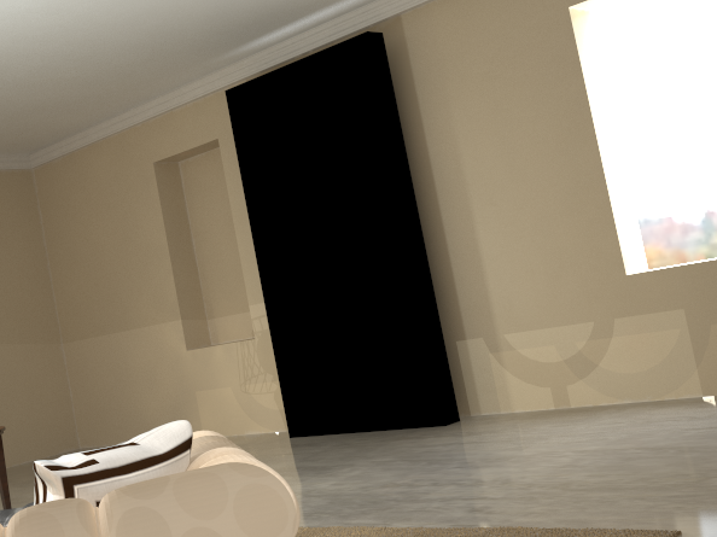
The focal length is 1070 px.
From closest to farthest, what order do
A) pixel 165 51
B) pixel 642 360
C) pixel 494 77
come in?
1. pixel 642 360
2. pixel 494 77
3. pixel 165 51

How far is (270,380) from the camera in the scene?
270 inches

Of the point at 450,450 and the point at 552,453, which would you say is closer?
the point at 552,453

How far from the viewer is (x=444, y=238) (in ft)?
19.3

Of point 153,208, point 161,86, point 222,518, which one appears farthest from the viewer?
point 153,208

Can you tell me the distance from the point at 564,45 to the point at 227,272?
3.05 m

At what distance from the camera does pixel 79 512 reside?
4.38 feet

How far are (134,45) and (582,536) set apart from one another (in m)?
4.02

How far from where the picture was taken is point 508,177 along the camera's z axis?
5567mm

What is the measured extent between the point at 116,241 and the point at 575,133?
12.5ft

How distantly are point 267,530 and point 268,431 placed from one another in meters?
5.63

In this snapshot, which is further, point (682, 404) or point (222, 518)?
point (682, 404)

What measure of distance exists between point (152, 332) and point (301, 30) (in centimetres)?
255

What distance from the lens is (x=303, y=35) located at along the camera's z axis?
632 cm

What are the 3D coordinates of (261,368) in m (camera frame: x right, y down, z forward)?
(-0.63, 0.64, 6.91)

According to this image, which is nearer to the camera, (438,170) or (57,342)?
(438,170)

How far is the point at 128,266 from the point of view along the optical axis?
25.3 ft

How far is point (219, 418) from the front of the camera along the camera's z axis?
723 cm

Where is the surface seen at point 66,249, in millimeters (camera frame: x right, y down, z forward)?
(-2262, -149, 8192)

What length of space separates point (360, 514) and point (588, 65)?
2653 mm

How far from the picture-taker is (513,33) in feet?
17.9

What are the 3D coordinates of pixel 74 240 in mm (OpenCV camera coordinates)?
(-2187, -213, 8122)

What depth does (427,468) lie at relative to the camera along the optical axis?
445 centimetres
